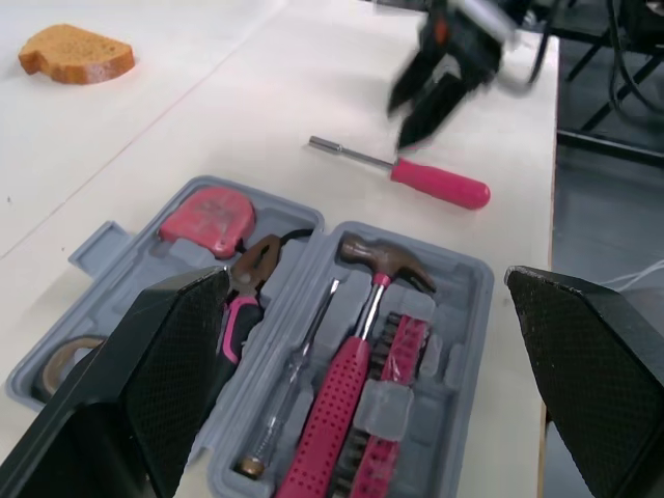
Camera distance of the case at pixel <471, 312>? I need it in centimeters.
That's 27.7cm.
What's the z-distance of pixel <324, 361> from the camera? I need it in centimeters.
That's 25.2cm.
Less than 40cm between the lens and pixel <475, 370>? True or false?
true
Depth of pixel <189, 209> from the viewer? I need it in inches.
Its depth is about 12.2in.
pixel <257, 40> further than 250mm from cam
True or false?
true
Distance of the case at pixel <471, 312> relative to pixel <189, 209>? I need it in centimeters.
It comes to 21.7cm.
